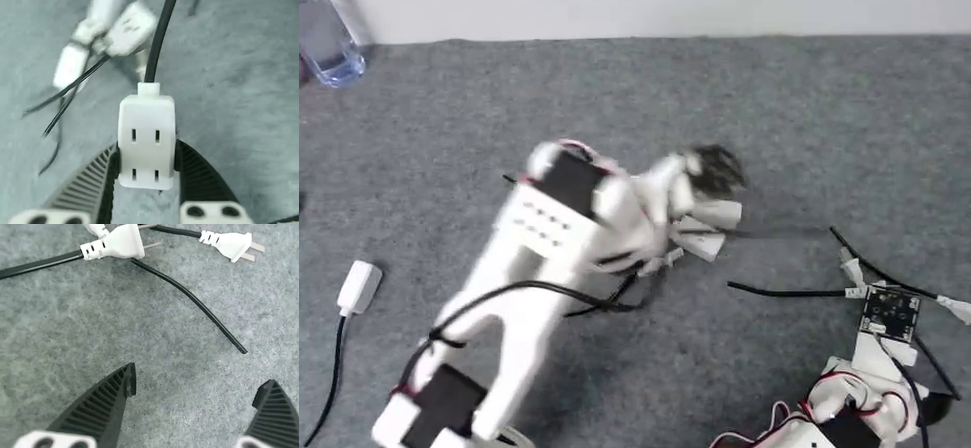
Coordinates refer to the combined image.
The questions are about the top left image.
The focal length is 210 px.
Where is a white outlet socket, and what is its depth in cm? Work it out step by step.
Location: (147, 142)
Opposite edges: (147, 83), (147, 188)
Apparent size = 188 - 83 = 105 px
True size ≈ 6.1 cm
Distance from the camera = focal length * true size / apparent size = 210 * 6.1 / 105 = 12.2 cm
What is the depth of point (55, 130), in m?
0.280
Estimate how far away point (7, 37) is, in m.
0.268
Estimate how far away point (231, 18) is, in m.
0.217
